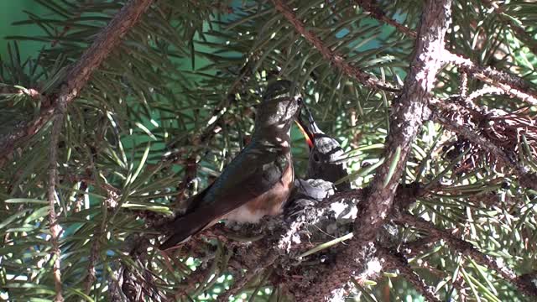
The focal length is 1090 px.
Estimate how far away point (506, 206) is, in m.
0.31
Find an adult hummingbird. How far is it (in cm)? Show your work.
Position in the image: (247, 173)
Opposite edges: (167, 248), (298, 97)
Size in pixels = √((298 - 167)² + (248 - 97)²) = 200 px
Physical size ≈ 7.0 cm
Depth = focal length · physical size / size in pixels = 1090 · 7.0 / 200 = 38.1 cm
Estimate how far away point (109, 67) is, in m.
0.33
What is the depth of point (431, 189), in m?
0.28
